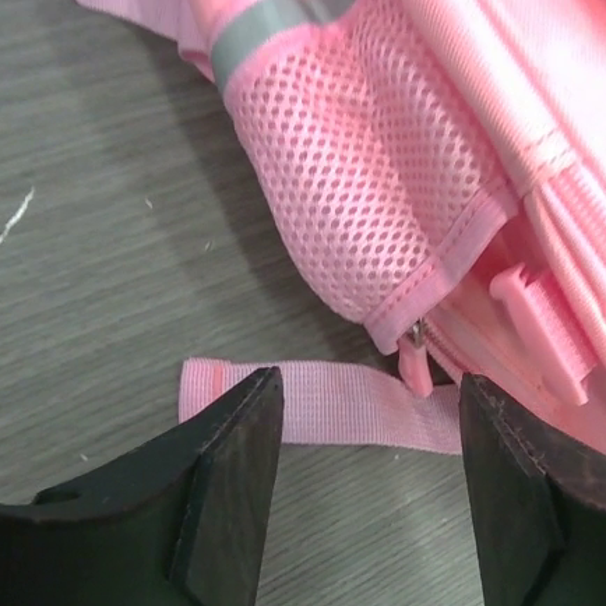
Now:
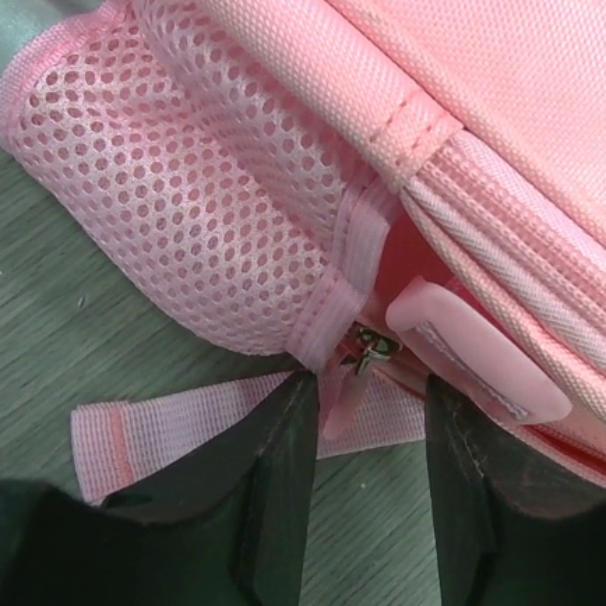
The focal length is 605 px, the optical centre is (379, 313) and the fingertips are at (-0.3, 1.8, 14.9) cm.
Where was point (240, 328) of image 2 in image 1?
[344, 283]
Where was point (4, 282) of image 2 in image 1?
[152, 214]
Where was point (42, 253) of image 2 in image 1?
[187, 200]
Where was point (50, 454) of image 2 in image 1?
[153, 358]
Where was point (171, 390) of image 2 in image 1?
[260, 336]
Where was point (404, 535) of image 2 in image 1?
[421, 507]
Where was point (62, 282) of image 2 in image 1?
[197, 227]
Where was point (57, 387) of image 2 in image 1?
[173, 307]
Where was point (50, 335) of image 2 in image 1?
[178, 265]
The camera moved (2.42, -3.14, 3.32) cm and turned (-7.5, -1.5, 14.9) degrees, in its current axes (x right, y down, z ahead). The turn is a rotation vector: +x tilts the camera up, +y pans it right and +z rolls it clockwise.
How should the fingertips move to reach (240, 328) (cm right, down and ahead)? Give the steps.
In image 1: (344, 283)
Lens distortion: small
Corrected for the turn = (344, 283) rotated by (7.5, 1.5, -14.9) degrees = (342, 212)
Shift in y = 212 − 328 = -116 px
Pixels from centre = 212 − 313 = -101 px
Depth = (focal length × move down − pixels from centre × move ahead) ÷ shift = (605 × (-3.14) − (-101) × 3.32) ÷ (-116) = (-1899.7 − (-335.32)) ÷ (-116) = -1564.38 ÷ (-116) = 13.5 cm
Right of the camera = (x − centre x) × depth ÷ focal length = (240 − 379) × 13.5 ÷ 605 = -3.1 cm
Down from the camera = (y − centre y) × depth ÷ focal length = (328 − 313) × 13.5 ÷ 605 = 0.3 cm
From the fingertips = (right, down, depth) − fingertips = (-3.1, 0.3, 13.5) − (-0.3, 1.8, 14.9) = (-2.8, -1.5, -1.4) cm
Would closing now pinch that exact spot? no
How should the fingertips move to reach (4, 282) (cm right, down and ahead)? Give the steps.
In image 1: (152, 214)
Lens distortion: small
Corrected for the turn = (152, 214) rotated by (7.5, 1.5, -14.9) degrees = (136, 194)
Shift in x = 136 − 4 = 132 px
Pixels from centre = 136 − 379 = -243 px
Depth = (focal length × move right − pixels from centre × move ahead) ÷ shift = (605 × 2.42 − (-243) × 3.32) ÷ 132 = (1464.1 − (-806.76)) ÷ 132 = 2270.86 ÷ 132 = 17.2 cm
Right of the camera = (x − centre x) × depth ÷ focal length = (4 − 379) × 17.2 ÷ 605 = -10.7 cm
Down from the camera = (y − centre y) × depth ÷ focal length = (282 − 313) × 17.2 ÷ 605 = -0.9 cm
From the fingertips = (right, down, depth) − fingertips = (-10.7, -0.9, 17.2) − (-0.3, 1.8, 14.9) = (-10.4, -2.7, 2.3) cm
Would closing now pinch that exact spot? no
